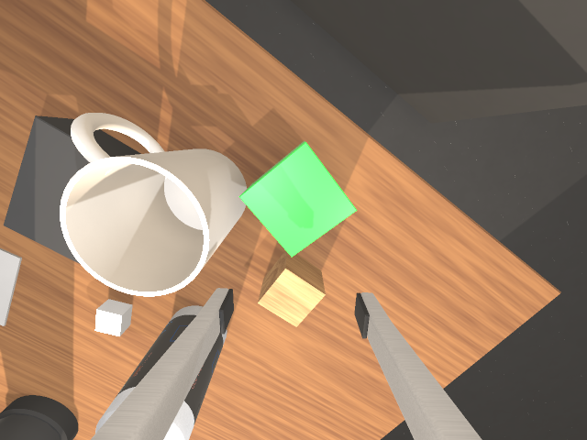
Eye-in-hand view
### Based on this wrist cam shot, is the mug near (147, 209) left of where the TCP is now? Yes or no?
yes

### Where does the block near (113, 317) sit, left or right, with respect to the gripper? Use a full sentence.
Measured against the claw, the block near (113, 317) lies left.

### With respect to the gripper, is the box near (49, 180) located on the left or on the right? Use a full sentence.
To grasp the box near (49, 180), the jaws have to slide left.

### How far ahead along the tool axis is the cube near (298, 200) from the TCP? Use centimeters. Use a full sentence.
The along-axis distance from the fingertips to the cube near (298, 200) works out to 6.2 centimeters.

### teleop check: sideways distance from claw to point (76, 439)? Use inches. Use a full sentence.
Centering the tool tip on point (76, 439) calls for a sideways translation of 11.7 inches to the left.

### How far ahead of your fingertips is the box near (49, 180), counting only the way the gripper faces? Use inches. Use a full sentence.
The approach depth from the fingertips to the box near (49, 180) is about 3.0 inches.

